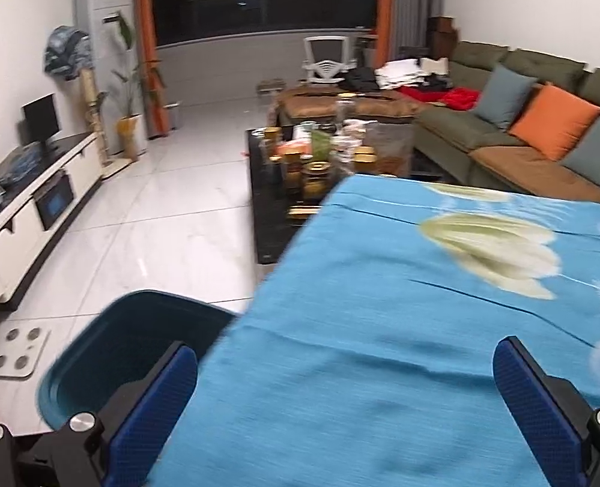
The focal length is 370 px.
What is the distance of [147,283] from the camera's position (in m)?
1.476

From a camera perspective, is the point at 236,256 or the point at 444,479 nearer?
the point at 444,479

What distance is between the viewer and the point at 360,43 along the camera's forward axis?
152.44 inches

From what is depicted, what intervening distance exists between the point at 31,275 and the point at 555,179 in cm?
245.1

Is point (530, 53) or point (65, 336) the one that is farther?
point (530, 53)

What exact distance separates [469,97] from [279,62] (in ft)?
9.071

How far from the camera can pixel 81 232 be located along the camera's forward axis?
1.892 m

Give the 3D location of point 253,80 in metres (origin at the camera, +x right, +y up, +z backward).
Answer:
(-0.613, 2.020, -4.251)

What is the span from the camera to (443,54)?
111.08 inches

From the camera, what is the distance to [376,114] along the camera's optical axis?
7.258ft

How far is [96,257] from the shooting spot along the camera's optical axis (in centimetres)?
166.1

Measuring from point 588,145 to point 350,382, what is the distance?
5.572 feet

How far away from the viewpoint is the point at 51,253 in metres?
1.728

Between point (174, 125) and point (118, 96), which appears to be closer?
point (118, 96)

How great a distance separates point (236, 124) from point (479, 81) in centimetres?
229.9

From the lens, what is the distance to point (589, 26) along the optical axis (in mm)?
1354

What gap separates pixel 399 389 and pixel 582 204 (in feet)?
1.282

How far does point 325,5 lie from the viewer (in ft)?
12.490

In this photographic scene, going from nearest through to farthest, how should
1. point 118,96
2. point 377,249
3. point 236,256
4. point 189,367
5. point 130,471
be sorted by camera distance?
point 130,471
point 189,367
point 377,249
point 236,256
point 118,96

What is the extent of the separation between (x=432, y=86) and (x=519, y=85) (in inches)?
32.66

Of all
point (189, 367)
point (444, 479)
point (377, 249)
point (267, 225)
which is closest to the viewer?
point (189, 367)

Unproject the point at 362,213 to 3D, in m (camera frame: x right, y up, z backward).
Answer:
(0.068, 0.033, -0.399)

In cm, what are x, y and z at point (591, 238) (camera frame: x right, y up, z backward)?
(33.5, 0.5, -32.9)
